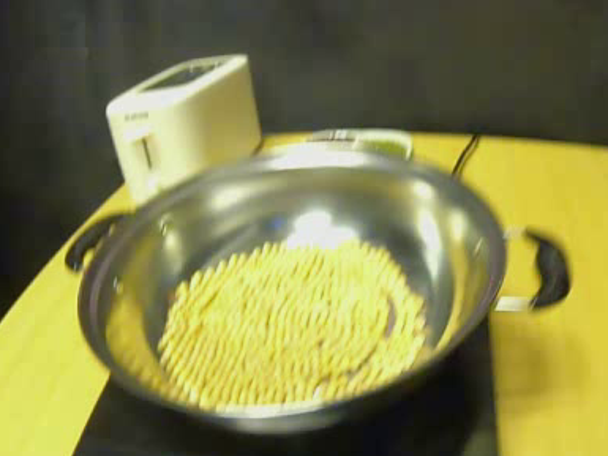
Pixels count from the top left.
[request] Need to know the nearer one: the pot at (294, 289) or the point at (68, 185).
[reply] Closer: the pot at (294, 289)
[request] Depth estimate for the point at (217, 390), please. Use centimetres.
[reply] Looks like 31.1 centimetres.
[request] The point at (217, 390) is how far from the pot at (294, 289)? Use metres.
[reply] Roughly 0.109 metres.
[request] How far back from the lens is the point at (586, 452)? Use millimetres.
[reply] The camera is 254 millimetres from the point at (586, 452).
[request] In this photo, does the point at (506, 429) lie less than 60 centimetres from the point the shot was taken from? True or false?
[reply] true
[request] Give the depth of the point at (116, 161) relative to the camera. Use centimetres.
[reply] Roughly 86.2 centimetres from the viewpoint.
